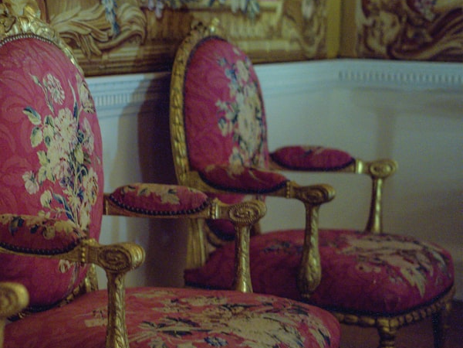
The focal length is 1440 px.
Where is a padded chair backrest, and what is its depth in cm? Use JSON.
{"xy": [25, 150], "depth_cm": 292.7}
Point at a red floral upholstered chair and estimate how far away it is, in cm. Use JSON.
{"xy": [306, 252], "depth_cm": 334.8}
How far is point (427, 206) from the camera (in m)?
4.846
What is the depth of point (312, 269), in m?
3.343
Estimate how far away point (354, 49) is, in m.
4.929
